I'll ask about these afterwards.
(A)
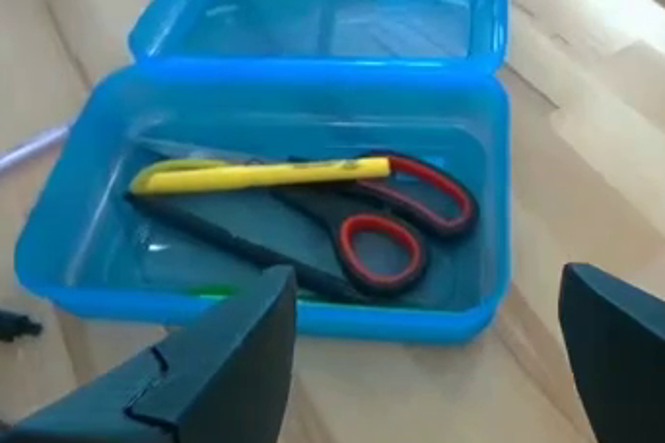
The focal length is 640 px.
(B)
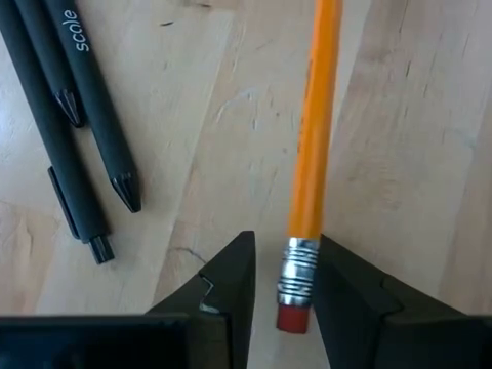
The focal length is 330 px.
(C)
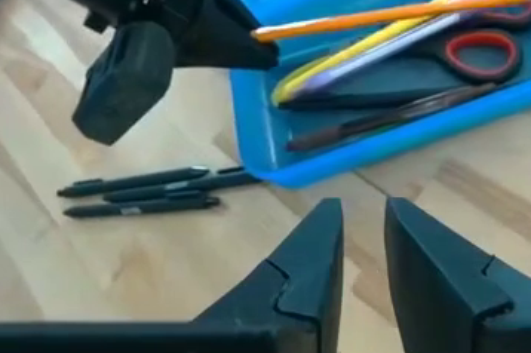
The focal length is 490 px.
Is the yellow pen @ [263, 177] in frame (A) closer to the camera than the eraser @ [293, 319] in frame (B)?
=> no
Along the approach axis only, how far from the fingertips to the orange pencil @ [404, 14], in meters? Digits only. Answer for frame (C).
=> 0.214
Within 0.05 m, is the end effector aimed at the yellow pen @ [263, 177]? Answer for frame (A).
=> no
